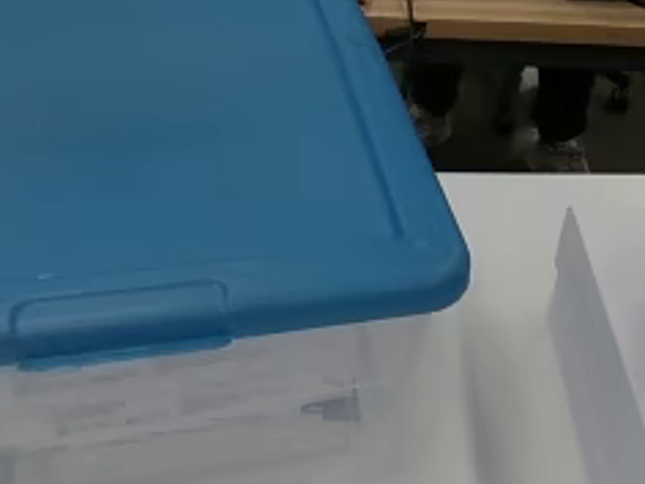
camera to the surface at (542,149) longer than camera to the surface at (181,42)?
Yes
Which of these is closer to the viewer: the surface at (452,1) or the surface at (564,162)? Tell me briefly.
The surface at (452,1) is closer to the camera.
camera to the surface at (129,471) distance pls
Tell me briefly.
The camera is 0.45 m from the surface at (129,471).
is the surface at (624,433) more distant from the lens than the surface at (613,4)
No
